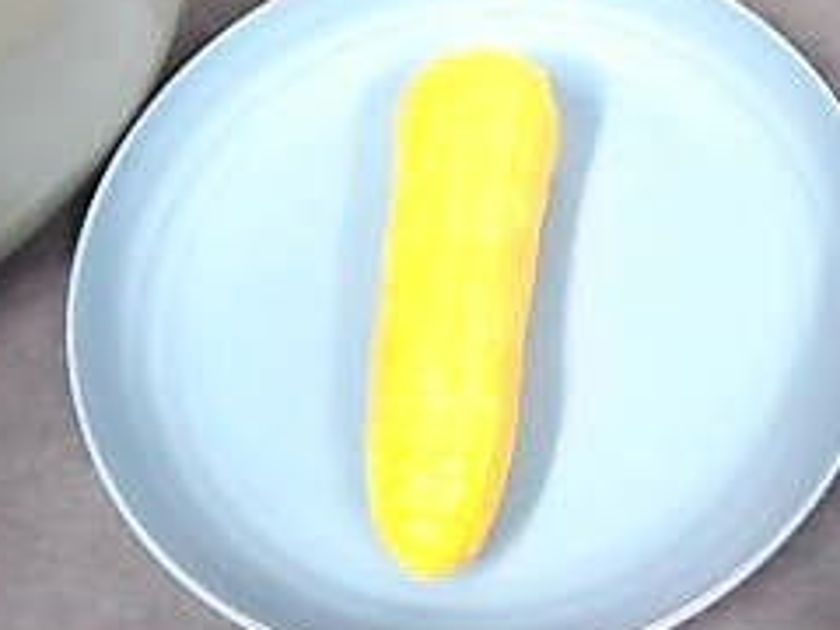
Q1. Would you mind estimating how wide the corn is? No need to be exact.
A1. 4 centimeters.

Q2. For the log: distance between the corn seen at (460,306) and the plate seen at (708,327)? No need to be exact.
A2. 7 centimeters.

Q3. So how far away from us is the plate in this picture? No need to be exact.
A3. 39 centimeters.

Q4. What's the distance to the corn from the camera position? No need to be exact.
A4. 37 centimeters.

